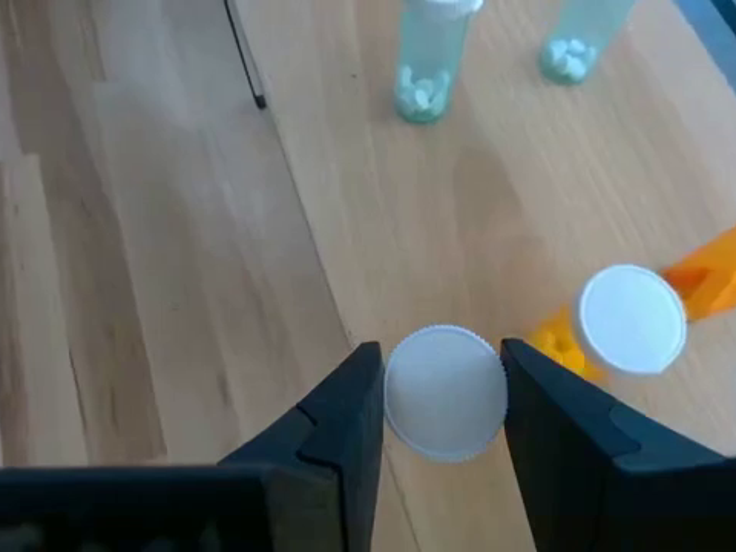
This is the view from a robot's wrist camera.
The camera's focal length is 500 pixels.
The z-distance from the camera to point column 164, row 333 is 12.8 in.
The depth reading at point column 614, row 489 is 2.3 in.
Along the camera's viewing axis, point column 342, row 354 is 12.7 in out.
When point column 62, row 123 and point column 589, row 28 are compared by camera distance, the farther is point column 62, row 123.
